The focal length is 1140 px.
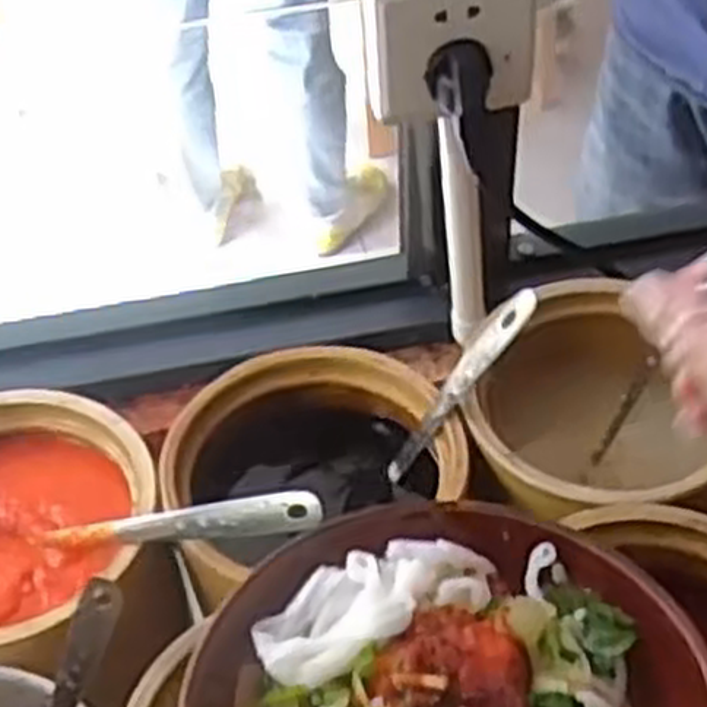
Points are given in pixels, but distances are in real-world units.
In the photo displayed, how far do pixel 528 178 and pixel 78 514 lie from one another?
232.8 cm

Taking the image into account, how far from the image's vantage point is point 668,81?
112.9 cm

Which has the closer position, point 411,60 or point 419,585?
point 419,585

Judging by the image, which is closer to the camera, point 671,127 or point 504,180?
point 504,180

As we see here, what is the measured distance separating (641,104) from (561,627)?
869 millimetres

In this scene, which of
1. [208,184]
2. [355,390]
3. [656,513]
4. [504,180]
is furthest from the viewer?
[208,184]

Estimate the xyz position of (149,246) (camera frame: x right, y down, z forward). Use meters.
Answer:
(-0.430, -0.223, 2.447)

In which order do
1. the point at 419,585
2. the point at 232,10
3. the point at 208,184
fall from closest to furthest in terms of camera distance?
the point at 419,585, the point at 232,10, the point at 208,184

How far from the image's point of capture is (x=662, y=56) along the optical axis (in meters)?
1.108

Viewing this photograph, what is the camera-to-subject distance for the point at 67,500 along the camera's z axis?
62.2cm

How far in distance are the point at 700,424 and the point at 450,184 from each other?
24.2cm

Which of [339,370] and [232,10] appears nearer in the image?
[339,370]

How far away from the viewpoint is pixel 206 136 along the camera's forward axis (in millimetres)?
2138

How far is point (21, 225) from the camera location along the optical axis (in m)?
2.358

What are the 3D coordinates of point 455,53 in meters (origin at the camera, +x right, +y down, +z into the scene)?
(0.051, -0.150, 0.587)

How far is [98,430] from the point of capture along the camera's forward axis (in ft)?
2.035

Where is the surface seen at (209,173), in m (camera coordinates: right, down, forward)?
(-0.270, -0.335, 2.185)

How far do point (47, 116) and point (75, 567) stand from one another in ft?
7.397

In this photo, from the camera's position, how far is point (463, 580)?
43.3 cm

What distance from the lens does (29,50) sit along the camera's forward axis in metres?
2.679

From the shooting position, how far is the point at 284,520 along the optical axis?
0.505 m

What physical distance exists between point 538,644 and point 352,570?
0.075 metres

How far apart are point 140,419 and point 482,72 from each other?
328 millimetres
